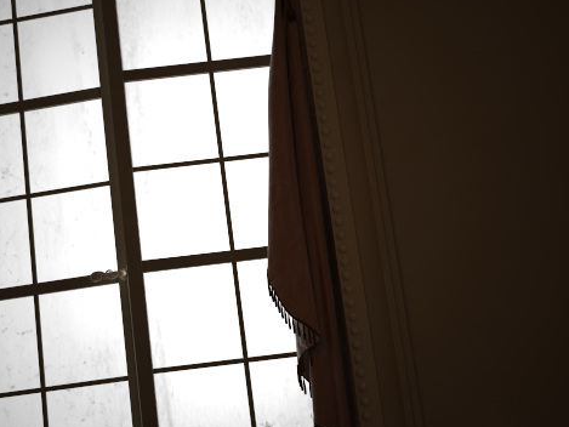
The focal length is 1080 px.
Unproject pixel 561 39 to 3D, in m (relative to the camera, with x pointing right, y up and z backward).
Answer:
(0.73, 0.46, -2.88)

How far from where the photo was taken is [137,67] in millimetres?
3428

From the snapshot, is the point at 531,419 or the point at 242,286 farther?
the point at 242,286

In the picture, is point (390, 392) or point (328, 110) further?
point (328, 110)

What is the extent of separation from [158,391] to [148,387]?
0.03m

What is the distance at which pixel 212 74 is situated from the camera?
3431 millimetres

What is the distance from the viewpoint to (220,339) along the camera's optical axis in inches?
128

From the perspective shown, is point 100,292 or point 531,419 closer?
point 531,419

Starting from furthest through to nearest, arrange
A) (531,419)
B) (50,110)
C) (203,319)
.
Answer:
(50,110) → (203,319) → (531,419)

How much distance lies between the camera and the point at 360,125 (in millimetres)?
3068

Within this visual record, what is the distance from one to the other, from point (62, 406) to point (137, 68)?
1.09 meters

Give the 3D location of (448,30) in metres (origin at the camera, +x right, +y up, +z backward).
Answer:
(0.46, 0.51, -3.03)

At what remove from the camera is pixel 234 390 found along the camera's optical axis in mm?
3210

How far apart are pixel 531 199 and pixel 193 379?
1.12 metres

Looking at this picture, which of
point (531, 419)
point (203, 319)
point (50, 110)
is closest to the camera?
point (531, 419)

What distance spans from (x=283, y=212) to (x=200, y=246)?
390 mm

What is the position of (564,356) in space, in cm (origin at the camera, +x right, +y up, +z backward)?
(71, -36, -276)

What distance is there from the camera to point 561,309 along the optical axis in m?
2.78

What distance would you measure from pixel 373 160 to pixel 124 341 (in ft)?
3.21

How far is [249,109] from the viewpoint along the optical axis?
3414mm

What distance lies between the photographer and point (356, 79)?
10.2 ft

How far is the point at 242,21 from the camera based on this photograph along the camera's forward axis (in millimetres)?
3481

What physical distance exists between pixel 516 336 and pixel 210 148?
1.13 metres
